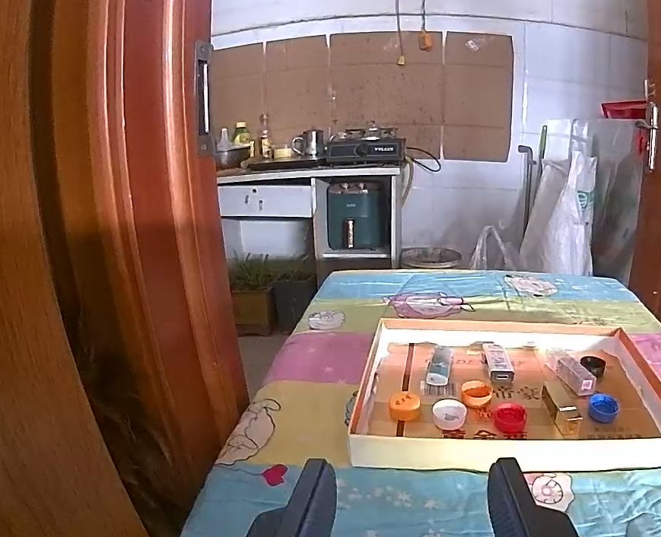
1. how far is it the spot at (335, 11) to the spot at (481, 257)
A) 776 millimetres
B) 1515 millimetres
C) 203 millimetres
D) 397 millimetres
B) 1515 millimetres
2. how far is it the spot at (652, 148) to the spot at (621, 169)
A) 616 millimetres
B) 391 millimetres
A) 616 millimetres
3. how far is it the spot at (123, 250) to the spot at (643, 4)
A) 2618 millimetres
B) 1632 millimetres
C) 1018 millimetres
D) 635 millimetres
A) 2618 millimetres
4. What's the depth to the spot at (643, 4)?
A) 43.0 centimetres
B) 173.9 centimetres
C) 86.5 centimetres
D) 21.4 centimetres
B) 173.9 centimetres
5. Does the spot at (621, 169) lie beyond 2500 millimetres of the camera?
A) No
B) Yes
A) No
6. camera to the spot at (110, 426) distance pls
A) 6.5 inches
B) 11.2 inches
B) 11.2 inches
